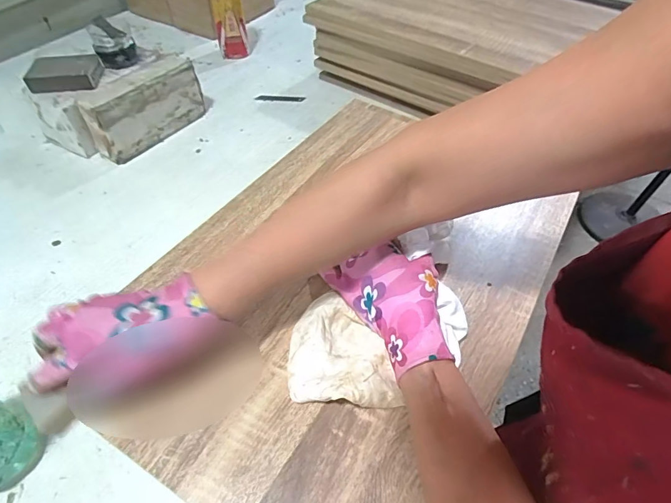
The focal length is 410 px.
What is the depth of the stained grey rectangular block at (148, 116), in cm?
72.7
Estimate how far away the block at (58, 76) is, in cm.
67.9
